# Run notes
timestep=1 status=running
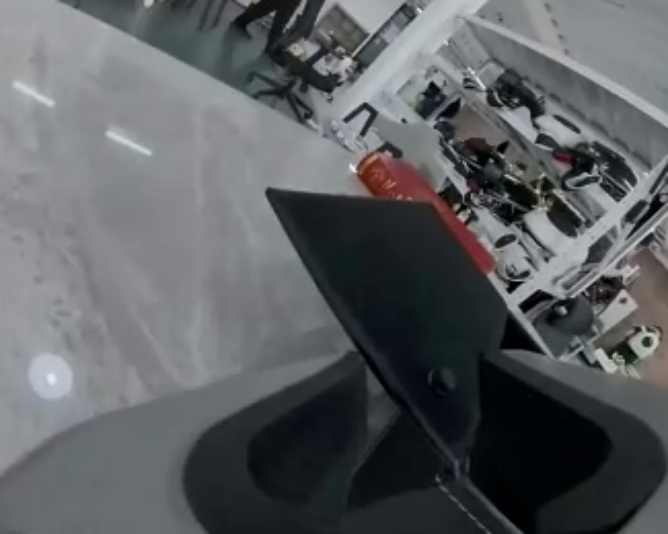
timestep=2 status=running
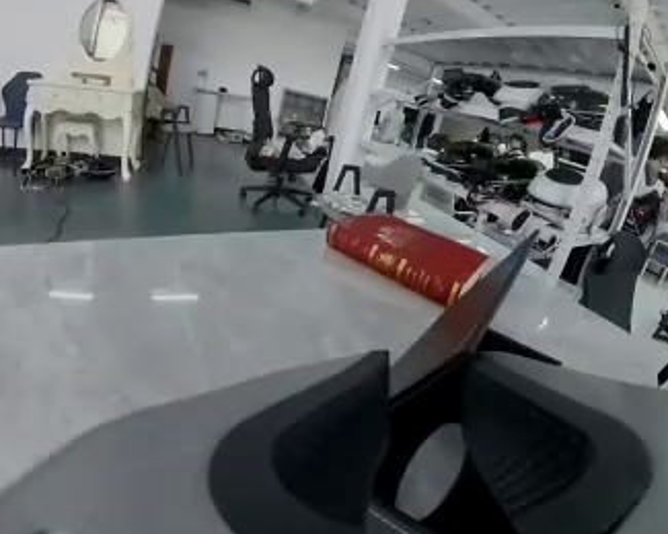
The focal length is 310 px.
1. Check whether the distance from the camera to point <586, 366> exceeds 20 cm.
Yes
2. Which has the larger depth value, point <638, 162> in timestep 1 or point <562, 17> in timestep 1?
Point <562, 17> in timestep 1
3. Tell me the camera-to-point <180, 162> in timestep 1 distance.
25.5 cm
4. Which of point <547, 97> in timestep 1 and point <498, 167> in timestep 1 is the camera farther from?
Point <547, 97> in timestep 1
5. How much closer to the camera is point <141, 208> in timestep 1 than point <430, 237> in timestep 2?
40.6 cm
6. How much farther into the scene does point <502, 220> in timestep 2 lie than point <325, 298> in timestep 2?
69.8 cm
